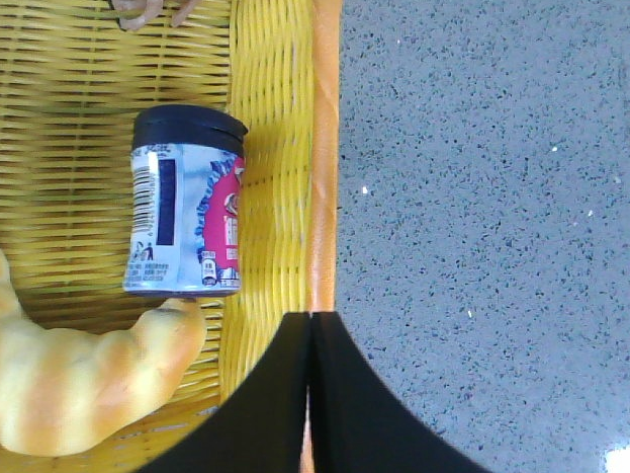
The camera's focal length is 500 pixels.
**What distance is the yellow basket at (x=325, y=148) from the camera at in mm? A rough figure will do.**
207

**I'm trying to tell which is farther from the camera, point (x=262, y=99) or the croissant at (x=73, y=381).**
point (x=262, y=99)

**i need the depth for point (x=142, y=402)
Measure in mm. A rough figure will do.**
205

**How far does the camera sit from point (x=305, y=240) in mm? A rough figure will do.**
203

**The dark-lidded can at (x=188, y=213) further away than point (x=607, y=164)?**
no

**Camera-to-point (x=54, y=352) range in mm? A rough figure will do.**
198

